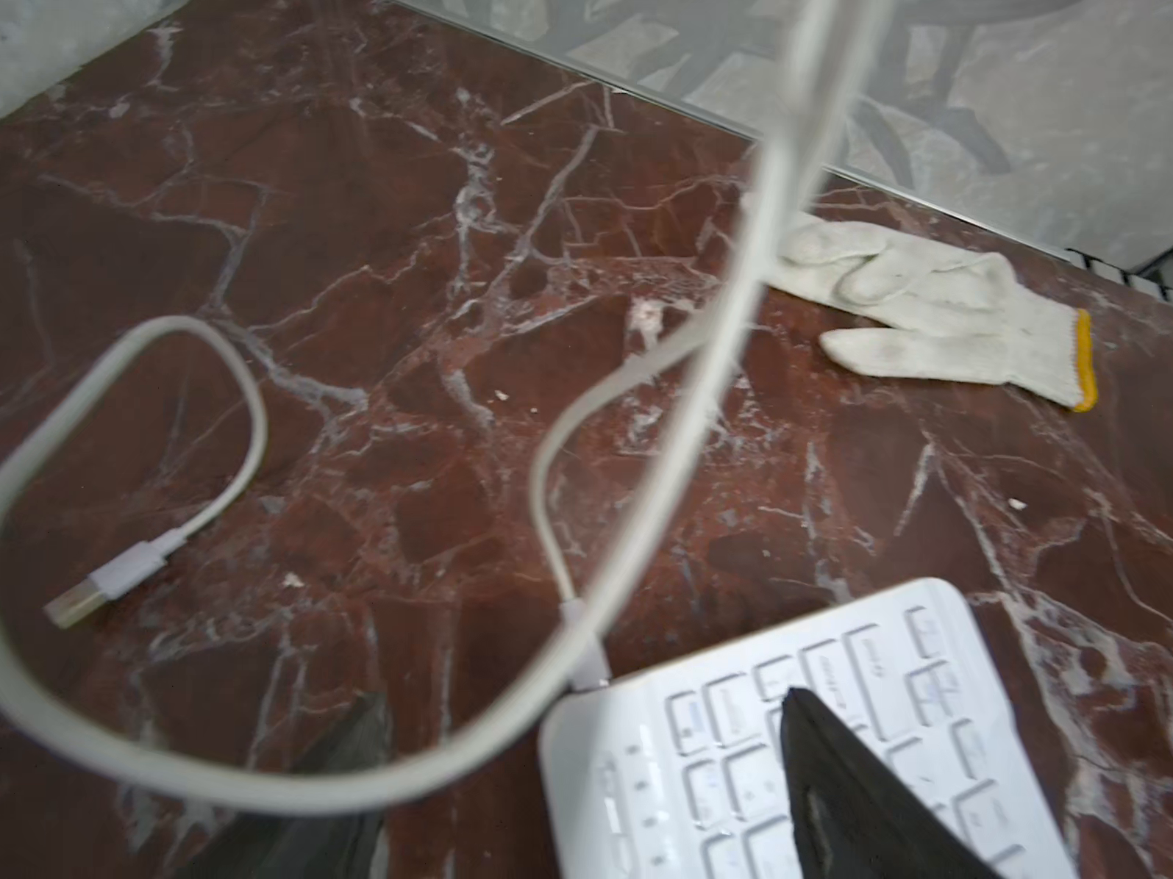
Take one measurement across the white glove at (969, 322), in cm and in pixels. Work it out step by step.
True span: about 19.2 cm
Endpoints: (769, 275), (1090, 351)
Span in the image = sqrt((1090 - 769)^2 + (351 - 275)^2) = 330 px
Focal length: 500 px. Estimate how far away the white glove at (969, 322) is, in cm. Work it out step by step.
Depth = focal length * true span / span in the image = 500 * 19.2 / 330 = 29.1 cm
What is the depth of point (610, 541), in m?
0.197
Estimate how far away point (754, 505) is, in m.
0.215
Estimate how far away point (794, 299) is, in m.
0.277
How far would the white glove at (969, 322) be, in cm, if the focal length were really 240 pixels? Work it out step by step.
Depth = focal length * true span / span in the image = 240 * 19.2 / 330 = 14.0 cm
